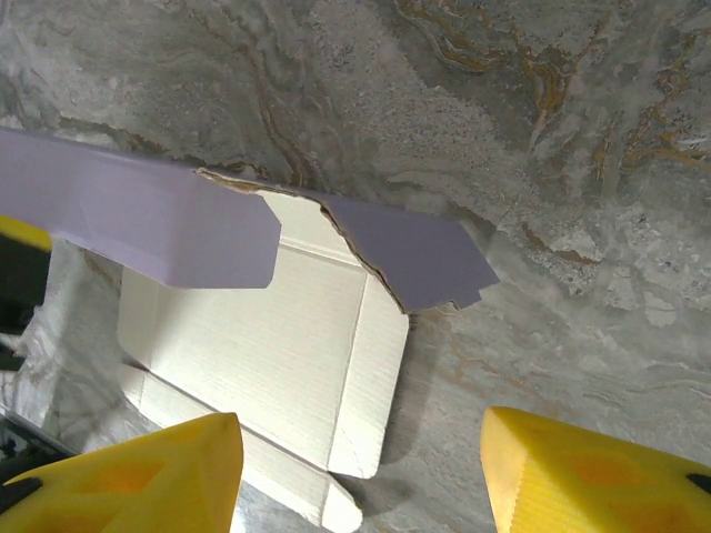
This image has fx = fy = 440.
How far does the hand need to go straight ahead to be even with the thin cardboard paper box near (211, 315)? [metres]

Approximately 0.218 m

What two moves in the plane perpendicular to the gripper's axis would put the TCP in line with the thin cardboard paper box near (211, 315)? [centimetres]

Left: 11.3 cm; down: 10.5 cm

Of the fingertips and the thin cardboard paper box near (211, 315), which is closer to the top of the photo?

The thin cardboard paper box near (211, 315)

